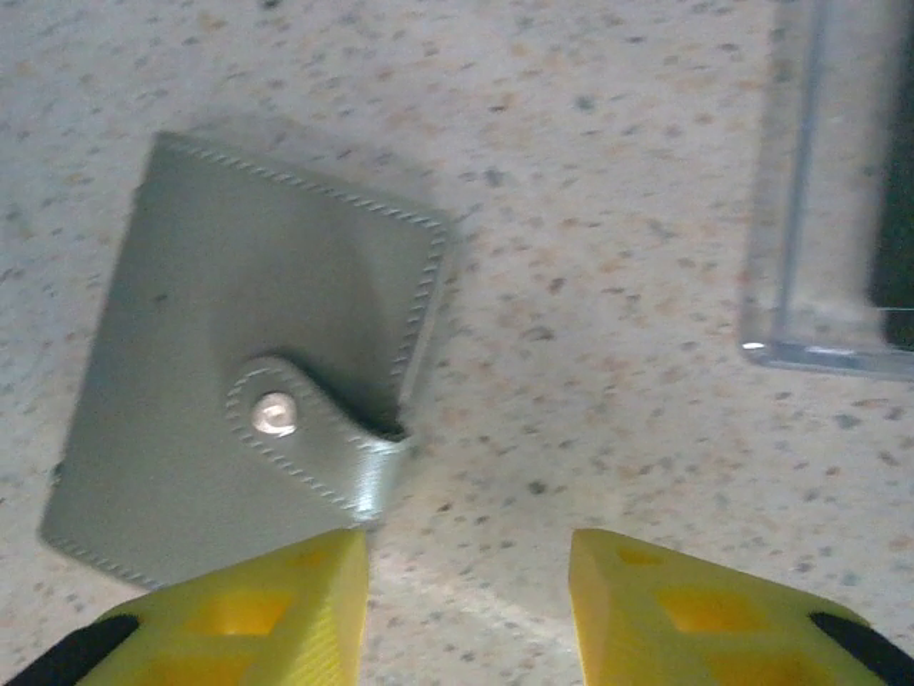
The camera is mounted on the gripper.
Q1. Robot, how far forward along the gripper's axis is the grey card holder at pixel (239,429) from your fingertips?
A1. 1.6 inches

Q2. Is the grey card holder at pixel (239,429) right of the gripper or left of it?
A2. Left

